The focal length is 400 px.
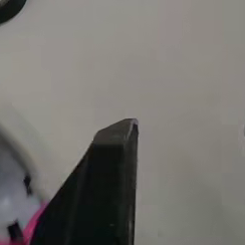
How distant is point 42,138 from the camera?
0.639 ft

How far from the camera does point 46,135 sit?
195 mm

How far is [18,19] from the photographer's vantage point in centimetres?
22.0

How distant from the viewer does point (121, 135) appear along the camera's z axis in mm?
82

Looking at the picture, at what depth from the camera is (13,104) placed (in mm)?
202

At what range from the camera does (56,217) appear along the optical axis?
2.60 inches

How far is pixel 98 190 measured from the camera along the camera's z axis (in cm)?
6.8
